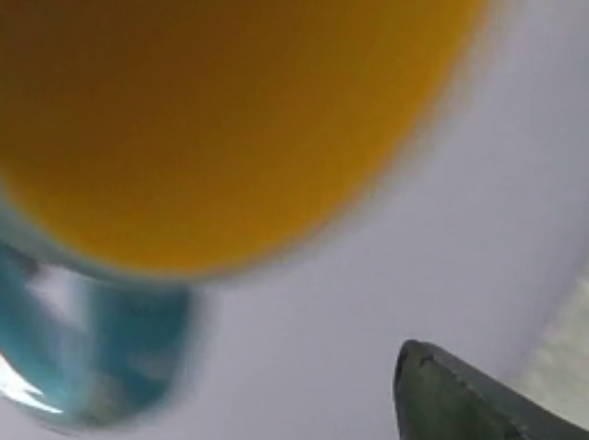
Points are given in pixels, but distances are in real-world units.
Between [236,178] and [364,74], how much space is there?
0.023 meters

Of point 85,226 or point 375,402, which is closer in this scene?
point 85,226

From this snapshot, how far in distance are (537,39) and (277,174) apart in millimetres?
661

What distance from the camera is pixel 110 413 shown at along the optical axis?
128mm

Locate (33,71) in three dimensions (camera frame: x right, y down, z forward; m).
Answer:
(-0.043, -0.024, 0.143)

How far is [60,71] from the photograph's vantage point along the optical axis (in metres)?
0.143

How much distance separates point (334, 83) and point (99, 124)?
0.034m

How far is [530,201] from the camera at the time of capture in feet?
2.549

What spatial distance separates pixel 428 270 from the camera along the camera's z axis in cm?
78.8

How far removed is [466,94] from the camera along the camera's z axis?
746 millimetres

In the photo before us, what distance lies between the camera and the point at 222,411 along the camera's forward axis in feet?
2.671

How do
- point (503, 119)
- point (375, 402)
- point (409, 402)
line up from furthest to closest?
point (375, 402)
point (503, 119)
point (409, 402)

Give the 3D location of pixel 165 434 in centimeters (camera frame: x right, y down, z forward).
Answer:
(-11.9, 19.8, 81.6)

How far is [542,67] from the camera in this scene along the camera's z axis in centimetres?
74.5

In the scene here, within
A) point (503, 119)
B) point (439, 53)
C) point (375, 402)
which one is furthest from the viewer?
point (375, 402)

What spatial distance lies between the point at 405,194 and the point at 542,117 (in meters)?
0.123

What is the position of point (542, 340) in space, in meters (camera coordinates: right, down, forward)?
(0.204, 0.102, 0.782)

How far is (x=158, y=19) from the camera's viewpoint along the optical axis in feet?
0.480

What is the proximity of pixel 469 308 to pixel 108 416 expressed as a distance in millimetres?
698

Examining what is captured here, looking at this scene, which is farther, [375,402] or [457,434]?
[375,402]

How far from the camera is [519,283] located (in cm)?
79.8

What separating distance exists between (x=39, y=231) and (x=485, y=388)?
0.209ft

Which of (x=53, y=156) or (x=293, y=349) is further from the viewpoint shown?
(x=293, y=349)
